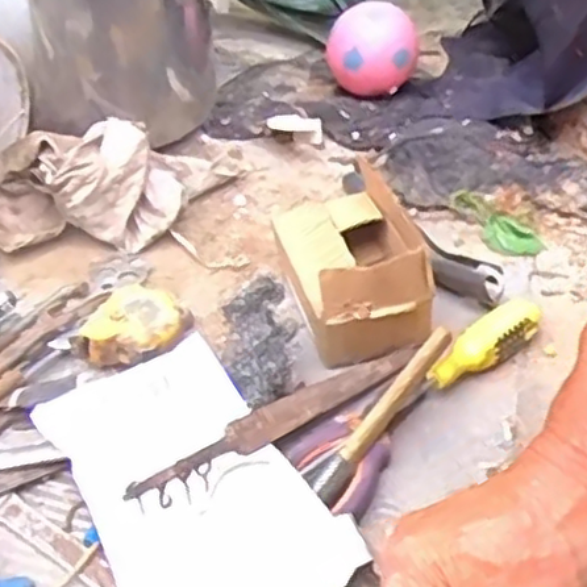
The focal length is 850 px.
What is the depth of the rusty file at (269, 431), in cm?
53.7
